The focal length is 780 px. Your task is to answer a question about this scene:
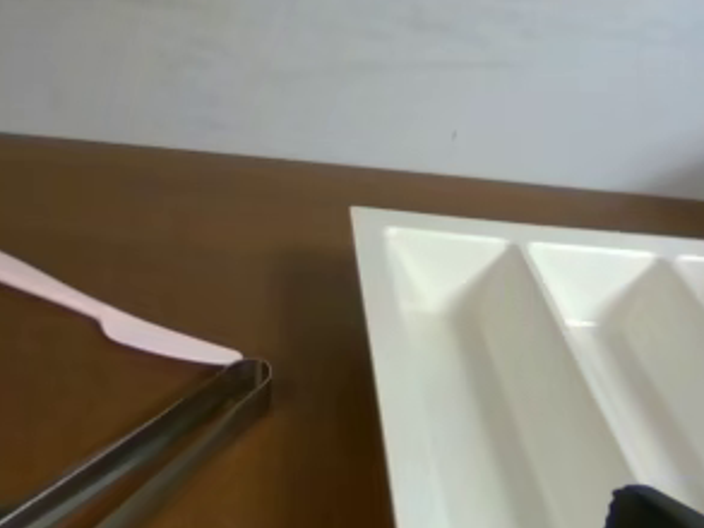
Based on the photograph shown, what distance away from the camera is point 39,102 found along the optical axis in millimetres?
592

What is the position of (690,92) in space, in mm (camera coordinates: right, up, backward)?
(252, 130, -629)

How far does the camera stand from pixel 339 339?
42.4 centimetres

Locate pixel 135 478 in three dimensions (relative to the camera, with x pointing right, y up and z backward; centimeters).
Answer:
(-8.9, -8.9, -31.3)

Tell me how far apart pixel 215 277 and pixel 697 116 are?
1.335ft

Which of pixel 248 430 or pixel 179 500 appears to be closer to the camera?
pixel 179 500

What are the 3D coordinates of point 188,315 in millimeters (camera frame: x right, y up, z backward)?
(-90, -28, -419)

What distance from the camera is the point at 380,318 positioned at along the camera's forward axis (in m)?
0.35

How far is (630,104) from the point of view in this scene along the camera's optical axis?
630 mm

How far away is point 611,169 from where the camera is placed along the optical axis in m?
0.66

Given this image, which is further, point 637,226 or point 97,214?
point 637,226

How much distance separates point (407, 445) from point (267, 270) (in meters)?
0.21

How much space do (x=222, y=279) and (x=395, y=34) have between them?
0.25 metres

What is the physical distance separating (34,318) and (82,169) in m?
0.20

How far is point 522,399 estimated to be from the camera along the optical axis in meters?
0.39

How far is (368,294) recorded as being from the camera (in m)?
0.37

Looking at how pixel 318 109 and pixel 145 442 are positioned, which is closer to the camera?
pixel 145 442

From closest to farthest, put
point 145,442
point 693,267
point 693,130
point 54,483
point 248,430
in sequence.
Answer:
point 54,483 < point 145,442 < point 248,430 < point 693,267 < point 693,130

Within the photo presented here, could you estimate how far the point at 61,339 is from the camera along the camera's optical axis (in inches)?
15.09

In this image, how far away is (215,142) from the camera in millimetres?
621

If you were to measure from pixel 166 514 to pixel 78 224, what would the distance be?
248 millimetres

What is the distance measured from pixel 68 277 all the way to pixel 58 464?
0.15 metres

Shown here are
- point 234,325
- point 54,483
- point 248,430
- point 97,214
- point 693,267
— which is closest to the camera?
point 54,483
